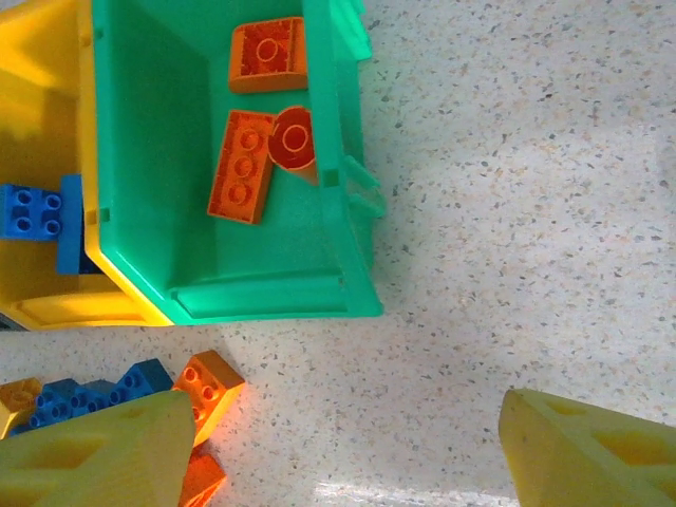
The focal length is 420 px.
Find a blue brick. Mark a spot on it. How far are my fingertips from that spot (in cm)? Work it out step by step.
Where the fingertips would meet: at (345, 411), depth: about 9.3 cm
Blue brick: at (29, 210), depth: about 24.8 cm
Ahead = object depth - fingertip depth = 24.8 - 9.3 = 15.5 cm
Right of the fingertips: about -19.0 cm
Down from the fingertips: about -6.3 cm
Straight-line distance = sqrt(ahead^2 + right^2 + down^2) = sqrt(15.5^2 + (-19.0)^2 + (-6.3)^2) = 25.3 cm
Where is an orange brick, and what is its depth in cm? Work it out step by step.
Location: (212, 385)
Edges: (178, 380), (225, 412)
Apparent span = sqrt((225 - 178)^2 + (412 - 380)^2) = 57 px
Physical span: about 3.4 cm
Depth = focal length * physical span / apparent span = 420 * 3.4 / 57 = 25.1 cm
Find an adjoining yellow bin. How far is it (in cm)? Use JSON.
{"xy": [40, 298], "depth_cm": 25.2}
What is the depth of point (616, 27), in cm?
19.1
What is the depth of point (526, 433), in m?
0.08
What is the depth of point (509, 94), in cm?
20.7
